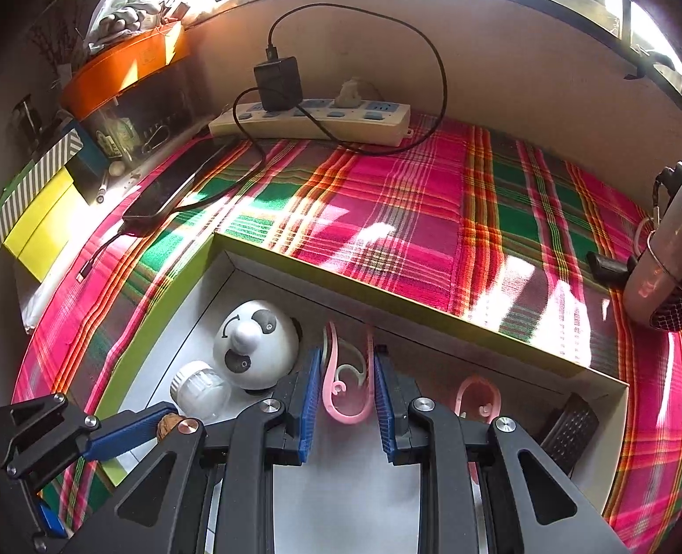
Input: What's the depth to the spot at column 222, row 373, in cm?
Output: 11.4
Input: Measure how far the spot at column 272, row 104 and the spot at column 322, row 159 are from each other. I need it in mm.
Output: 123
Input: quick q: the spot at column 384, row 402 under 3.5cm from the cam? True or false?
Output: False
